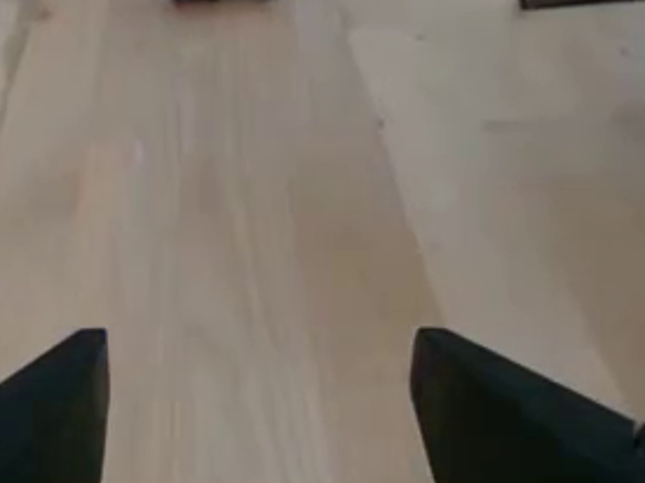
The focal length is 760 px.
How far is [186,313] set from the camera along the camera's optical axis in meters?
0.284

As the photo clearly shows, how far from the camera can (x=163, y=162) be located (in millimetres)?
349

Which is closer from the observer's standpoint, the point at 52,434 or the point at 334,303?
the point at 52,434

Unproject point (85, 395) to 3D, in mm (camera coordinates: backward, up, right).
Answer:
(-85, -18, -27)

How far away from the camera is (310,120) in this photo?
14.71 inches

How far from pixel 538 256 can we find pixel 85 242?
179mm

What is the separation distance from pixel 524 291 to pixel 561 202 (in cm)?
5.5

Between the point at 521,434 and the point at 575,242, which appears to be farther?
the point at 575,242

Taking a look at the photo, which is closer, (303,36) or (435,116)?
(435,116)

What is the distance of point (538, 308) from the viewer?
0.289m

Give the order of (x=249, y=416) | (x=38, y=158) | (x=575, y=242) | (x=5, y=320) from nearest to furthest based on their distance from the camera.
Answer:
1. (x=249, y=416)
2. (x=5, y=320)
3. (x=575, y=242)
4. (x=38, y=158)

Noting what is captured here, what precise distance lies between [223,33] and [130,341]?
0.228m

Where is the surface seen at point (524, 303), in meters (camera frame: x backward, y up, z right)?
(-0.291, -0.022, 0.070)

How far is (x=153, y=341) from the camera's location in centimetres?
27.3

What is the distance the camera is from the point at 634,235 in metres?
0.317

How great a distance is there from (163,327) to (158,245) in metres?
0.044

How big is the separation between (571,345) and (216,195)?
0.151 metres

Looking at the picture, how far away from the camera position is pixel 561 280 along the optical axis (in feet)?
0.984

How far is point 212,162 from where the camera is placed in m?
0.349

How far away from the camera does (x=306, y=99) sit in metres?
0.386

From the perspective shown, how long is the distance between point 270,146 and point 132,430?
0.521 feet

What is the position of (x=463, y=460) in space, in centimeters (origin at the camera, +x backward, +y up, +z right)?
(-9.5, -2.6, 1.6)

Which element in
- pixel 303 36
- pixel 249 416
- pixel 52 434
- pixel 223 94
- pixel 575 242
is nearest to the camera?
pixel 52 434
